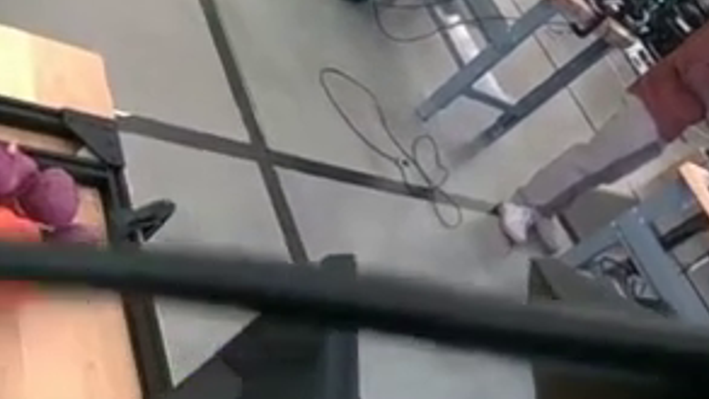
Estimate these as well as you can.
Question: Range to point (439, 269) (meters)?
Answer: About 2.94 m.

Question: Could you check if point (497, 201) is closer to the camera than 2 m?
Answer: No.

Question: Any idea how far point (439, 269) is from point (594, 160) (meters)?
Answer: About 0.86 m.

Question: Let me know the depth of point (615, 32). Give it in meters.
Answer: About 3.54 m.

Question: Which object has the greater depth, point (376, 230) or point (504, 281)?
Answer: Point (504, 281).

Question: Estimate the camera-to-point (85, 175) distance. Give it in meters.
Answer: About 0.75 m.

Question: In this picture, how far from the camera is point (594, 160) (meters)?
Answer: About 3.24 m.

